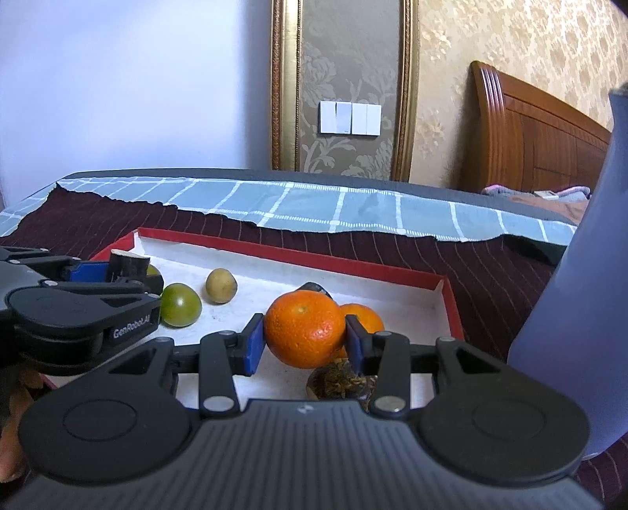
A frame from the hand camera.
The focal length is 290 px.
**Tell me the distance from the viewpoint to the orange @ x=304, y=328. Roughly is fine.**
Roughly 12 cm.

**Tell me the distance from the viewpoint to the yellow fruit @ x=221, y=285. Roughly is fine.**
Roughly 23 cm.

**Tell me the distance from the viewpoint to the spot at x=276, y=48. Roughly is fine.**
Roughly 62 cm.

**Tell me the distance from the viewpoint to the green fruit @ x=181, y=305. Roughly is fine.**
Roughly 20 cm.

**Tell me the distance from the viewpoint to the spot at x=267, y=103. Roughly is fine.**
Roughly 78 cm.

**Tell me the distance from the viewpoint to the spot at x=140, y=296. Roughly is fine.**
Roughly 13 cm.

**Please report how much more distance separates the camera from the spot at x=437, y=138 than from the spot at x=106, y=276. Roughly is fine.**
By about 66 cm.

